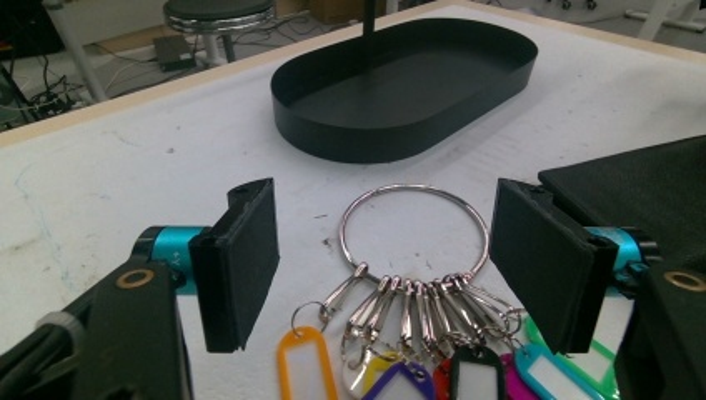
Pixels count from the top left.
<question>Which is nearer in depth, pixel column 502, row 380 or pixel column 648, row 27?</question>
<answer>pixel column 502, row 380</answer>
<question>Distance of the coloured key tags seen at column 467, row 372 from the lens, in centimetres?</question>
<answer>14.5</answer>
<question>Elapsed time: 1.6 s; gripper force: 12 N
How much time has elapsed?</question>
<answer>The elapsed time is 1.6 s.</answer>
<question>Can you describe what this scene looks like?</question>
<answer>A gripper with two black jaws is over a white table, with a large metal ring holding silver clips and colourful tags in front of it. Behind the ring is a black tray with rounded ends. A round stool and some cables can be seen on the floor in the background.</answer>
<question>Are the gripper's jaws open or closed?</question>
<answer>They are open.</answer>
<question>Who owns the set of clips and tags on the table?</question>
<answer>The photo doesn't show who owns it, so I can't tell.</answer>
